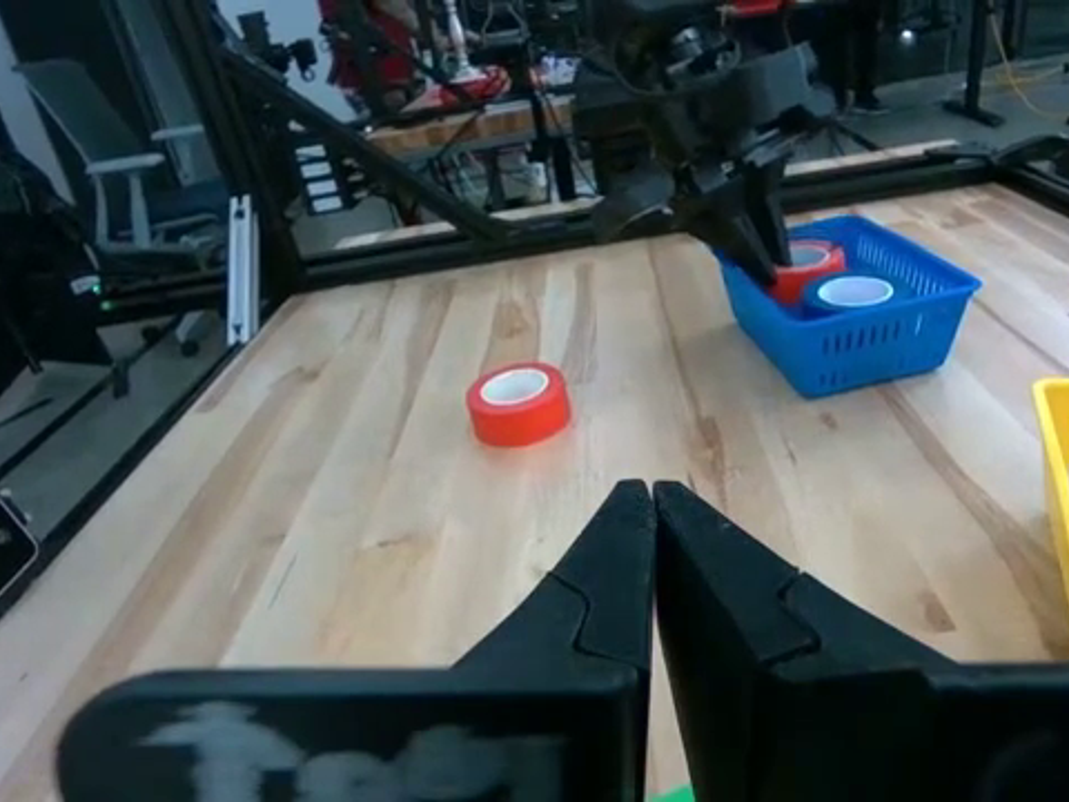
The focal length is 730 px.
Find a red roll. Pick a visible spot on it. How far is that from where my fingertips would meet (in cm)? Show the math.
Where the fingertips would meet: at (667, 523), depth ≈ 10.9 cm
Red roll: at (517, 399), depth ≈ 43.7 cm
Forward = object depth - fingertip depth = 43.7 - 10.9 = 32.8 cm
Right of the fingertips ≈ -5.8 cm
Down from the fingertips ≈ -1.8 cm
Total distance = √(forward² + right² + down²) = √(32.8² + (-5.8)² + (-1.8)²) = 33.4 cm
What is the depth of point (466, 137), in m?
1.695
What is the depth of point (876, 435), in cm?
39.2
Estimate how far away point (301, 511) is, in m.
0.413
